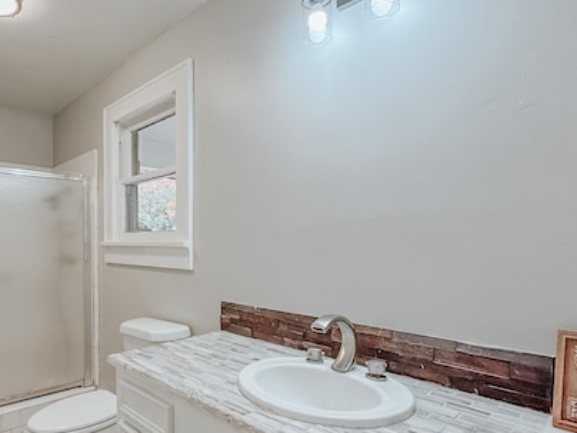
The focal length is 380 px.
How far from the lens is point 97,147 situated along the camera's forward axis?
103 inches

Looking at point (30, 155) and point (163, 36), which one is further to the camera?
point (30, 155)

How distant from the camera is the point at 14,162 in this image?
2910mm

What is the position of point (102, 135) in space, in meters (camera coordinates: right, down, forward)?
(-1.31, -0.56, 2.56)

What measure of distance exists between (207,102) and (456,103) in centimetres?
109

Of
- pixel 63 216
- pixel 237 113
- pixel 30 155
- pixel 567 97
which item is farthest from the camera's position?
pixel 30 155

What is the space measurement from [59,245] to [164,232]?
1021mm

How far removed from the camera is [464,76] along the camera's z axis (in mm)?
1155

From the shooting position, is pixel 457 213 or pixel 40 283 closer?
pixel 457 213

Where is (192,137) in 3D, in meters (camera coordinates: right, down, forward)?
(-0.49, -0.38, 1.87)

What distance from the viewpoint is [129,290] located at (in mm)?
2231

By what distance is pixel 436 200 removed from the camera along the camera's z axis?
117 centimetres

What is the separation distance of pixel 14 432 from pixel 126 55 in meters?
2.45

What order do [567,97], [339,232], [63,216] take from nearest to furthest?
[567,97] → [339,232] → [63,216]

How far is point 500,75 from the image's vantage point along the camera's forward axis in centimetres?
110

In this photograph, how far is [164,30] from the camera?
2.09m

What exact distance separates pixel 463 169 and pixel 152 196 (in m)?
1.72

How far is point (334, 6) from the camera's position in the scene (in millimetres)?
1432

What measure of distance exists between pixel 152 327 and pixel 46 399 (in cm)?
125

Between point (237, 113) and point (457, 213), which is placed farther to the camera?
point (237, 113)

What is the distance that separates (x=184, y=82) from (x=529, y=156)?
1.49 metres

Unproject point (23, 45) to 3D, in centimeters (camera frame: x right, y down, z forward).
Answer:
(-153, -98, 209)

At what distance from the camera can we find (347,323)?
1.13 m
